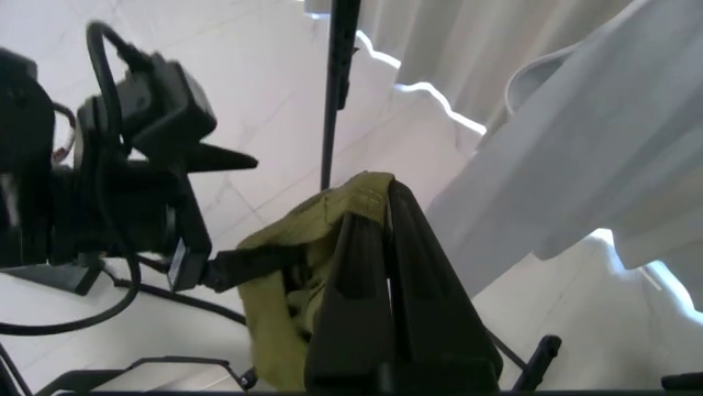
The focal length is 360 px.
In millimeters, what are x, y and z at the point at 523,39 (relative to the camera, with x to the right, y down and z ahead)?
(505, -455, 1013)

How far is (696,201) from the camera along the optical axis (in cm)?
90.5

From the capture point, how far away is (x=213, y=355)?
875mm

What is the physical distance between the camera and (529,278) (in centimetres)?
107.2

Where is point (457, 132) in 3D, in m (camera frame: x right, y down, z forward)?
(0.413, -0.244, 1.339)

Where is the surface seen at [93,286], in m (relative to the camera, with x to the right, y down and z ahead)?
(-0.664, 0.234, 0.922)

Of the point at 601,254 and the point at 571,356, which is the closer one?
the point at 571,356

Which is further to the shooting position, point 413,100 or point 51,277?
point 413,100

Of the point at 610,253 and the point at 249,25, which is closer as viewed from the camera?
the point at 610,253

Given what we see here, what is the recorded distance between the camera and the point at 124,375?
2.059 feet

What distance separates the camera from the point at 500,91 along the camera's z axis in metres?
1.176

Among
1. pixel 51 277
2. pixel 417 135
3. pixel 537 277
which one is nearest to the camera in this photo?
pixel 51 277

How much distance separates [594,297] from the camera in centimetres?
106.8

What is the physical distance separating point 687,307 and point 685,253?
208 millimetres

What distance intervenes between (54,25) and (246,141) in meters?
0.948

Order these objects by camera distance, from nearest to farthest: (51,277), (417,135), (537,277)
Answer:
(51,277) → (537,277) → (417,135)

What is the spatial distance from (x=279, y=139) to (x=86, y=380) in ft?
2.730

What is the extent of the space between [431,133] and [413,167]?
0.179 meters

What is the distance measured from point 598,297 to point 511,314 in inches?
11.98

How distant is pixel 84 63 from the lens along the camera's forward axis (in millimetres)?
1299

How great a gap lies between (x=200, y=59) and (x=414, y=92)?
2.760ft

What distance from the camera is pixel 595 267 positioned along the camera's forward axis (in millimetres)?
1122

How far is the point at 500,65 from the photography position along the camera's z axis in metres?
1.113
